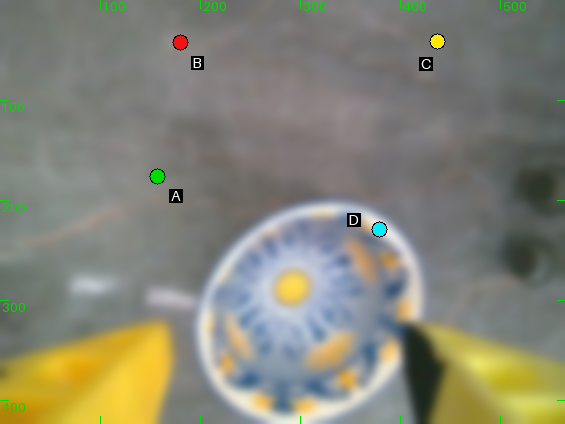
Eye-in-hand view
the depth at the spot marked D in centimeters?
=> 17.5
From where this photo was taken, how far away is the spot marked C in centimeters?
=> 21.4
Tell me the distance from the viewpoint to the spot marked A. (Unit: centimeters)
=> 19.3
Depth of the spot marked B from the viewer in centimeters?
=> 18.2
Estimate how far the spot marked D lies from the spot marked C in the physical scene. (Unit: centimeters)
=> 13.1
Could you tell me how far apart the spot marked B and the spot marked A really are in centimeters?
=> 7.2
